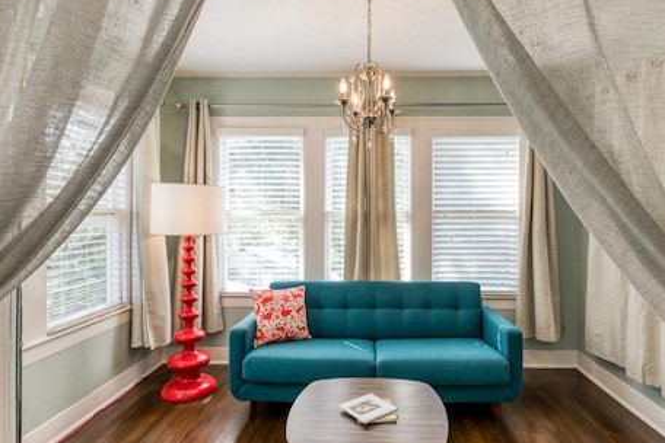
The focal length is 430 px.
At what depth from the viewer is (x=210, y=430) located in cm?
267

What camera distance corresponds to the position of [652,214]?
85 cm

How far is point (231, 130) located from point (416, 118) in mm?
1628

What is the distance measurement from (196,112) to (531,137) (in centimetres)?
336

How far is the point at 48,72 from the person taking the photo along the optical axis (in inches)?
36.8

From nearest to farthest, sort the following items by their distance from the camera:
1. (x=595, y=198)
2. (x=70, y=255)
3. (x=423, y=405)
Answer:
(x=595, y=198)
(x=423, y=405)
(x=70, y=255)

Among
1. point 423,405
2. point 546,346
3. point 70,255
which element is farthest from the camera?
point 546,346

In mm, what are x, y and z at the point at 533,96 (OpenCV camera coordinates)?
(423, -262, 879)

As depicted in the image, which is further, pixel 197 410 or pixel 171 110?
pixel 171 110

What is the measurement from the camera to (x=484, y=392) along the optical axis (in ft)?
8.81

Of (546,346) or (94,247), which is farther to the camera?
(546,346)

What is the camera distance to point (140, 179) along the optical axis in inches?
133

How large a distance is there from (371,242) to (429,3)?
1.87m

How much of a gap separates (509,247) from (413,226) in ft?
2.82

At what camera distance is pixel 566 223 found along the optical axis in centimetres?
364

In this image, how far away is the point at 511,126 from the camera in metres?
3.62

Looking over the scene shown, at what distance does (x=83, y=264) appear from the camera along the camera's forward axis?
2945 mm

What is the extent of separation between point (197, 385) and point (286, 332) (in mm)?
764

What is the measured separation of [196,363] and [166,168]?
1.73 meters

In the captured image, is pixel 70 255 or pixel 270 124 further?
pixel 270 124

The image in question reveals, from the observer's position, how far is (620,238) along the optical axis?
2.85 feet

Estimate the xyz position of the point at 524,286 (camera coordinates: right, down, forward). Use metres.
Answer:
(1.63, 0.55, 3.55)

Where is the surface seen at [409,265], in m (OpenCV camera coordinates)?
(0.68, 0.39, 3.77)
